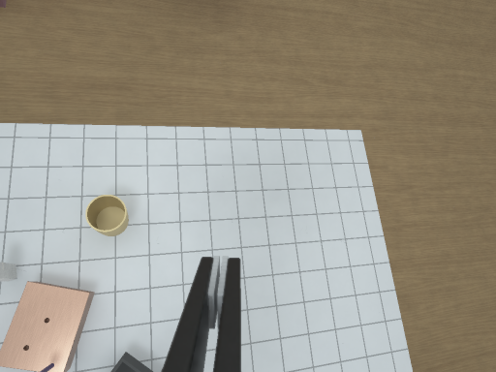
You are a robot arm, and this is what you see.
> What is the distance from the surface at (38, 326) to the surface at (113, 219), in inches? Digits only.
6
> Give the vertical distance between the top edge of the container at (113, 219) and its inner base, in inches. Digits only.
2
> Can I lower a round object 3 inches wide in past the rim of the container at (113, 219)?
No.
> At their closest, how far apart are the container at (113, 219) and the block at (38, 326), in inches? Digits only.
3
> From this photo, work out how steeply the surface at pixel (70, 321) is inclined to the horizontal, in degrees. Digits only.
0
